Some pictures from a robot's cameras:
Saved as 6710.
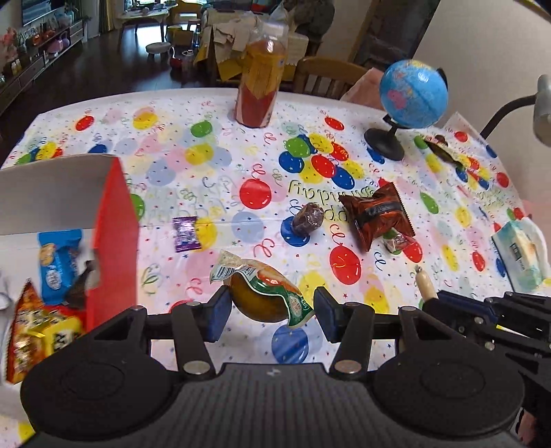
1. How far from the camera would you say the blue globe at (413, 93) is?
The blue globe at (413, 93) is at a depth of 34.0 cm.
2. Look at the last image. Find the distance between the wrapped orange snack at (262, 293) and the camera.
Relative to the camera, the wrapped orange snack at (262, 293) sits at a depth of 13.4 cm.
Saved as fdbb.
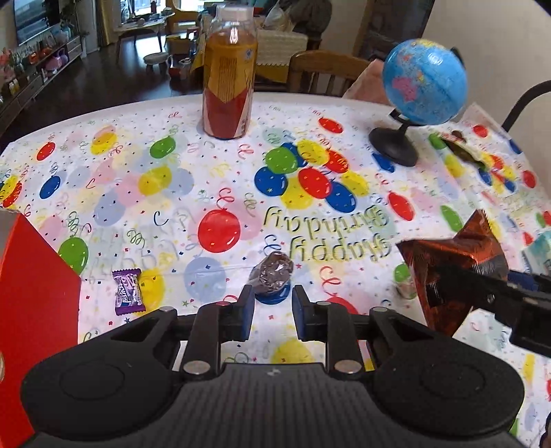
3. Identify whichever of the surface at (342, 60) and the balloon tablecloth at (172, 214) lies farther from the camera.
Comparing the balloon tablecloth at (172, 214) and the surface at (342, 60), the more distant object is the surface at (342, 60).
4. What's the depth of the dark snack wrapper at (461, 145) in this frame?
In camera coordinates, the dark snack wrapper at (461, 145) has a depth of 41.8 cm.
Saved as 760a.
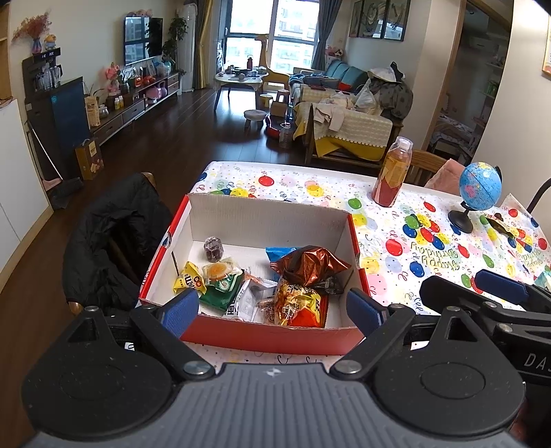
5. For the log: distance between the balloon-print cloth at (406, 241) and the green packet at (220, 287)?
The Euclidean distance from the balloon-print cloth at (406, 241) to the green packet at (220, 287) measures 43.0 cm.
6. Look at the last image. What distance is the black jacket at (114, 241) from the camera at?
The camera is separated from the black jacket at (114, 241) by 54.8 cm.
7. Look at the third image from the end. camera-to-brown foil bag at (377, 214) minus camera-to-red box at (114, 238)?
The brown foil bag at (377, 214) is farther from the camera than the red box at (114, 238) by 12.6 cm.
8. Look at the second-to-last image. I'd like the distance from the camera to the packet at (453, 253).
Measured from the camera, the packet at (453, 253) is 13.0 cm away.
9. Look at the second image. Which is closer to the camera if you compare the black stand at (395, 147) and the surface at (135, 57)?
The black stand at (395, 147) and the surface at (135, 57) differ in depth, and the closer of them is the black stand at (395, 147).
